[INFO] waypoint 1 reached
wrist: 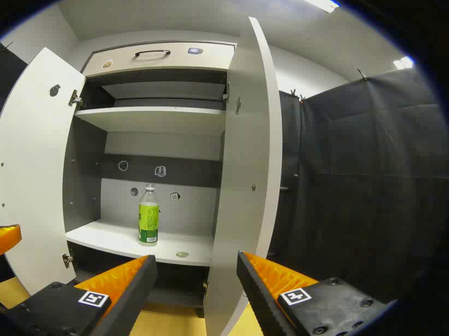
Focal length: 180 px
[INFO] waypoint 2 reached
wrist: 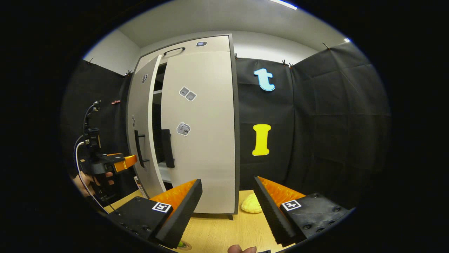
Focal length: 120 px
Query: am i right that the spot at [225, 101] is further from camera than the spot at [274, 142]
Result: Nope
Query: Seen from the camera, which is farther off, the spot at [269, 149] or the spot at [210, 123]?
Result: spot at [269, 149]
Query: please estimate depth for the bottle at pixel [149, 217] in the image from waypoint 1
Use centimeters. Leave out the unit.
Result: 45
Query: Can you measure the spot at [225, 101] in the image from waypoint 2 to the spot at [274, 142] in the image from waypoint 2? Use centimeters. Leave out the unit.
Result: 83
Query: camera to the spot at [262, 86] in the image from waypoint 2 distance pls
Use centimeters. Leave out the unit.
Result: 96
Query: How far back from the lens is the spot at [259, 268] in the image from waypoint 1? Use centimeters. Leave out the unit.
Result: 11
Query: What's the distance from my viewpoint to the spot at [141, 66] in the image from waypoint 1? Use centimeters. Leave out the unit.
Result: 40
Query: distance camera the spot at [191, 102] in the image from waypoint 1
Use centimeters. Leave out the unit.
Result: 71
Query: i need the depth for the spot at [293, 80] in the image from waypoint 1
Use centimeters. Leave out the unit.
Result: 152
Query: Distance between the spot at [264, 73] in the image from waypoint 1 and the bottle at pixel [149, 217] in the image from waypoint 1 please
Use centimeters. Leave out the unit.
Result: 48
